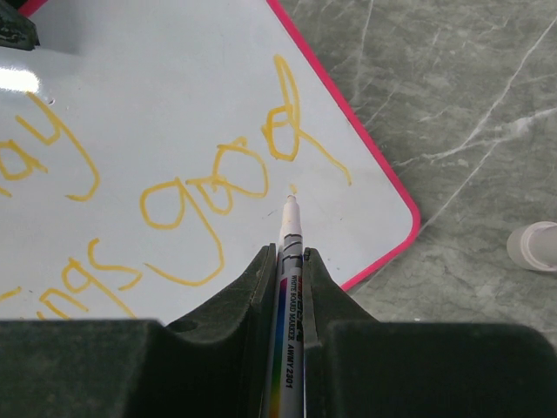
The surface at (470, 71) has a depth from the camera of 31 cm.
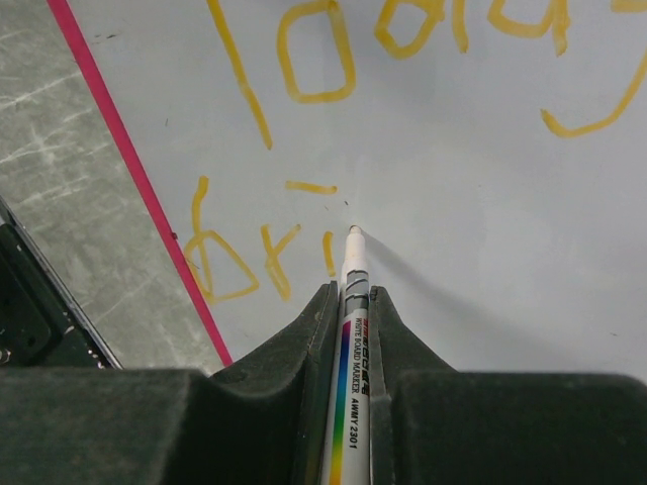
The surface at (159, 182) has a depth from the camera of 19 cm.
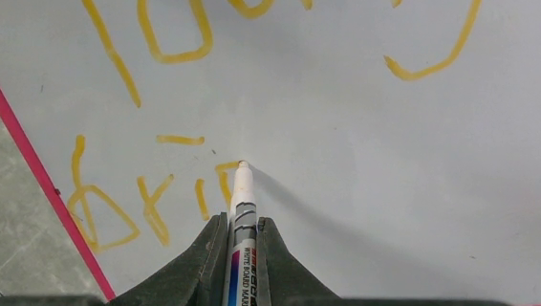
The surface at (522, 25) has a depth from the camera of 16 cm.
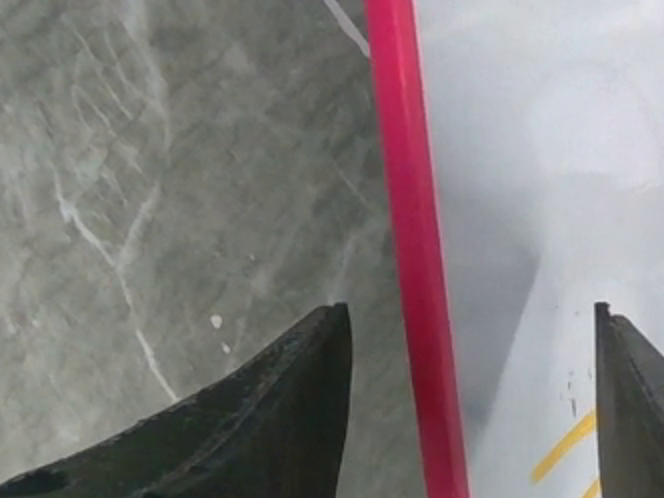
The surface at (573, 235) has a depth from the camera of 18 cm.
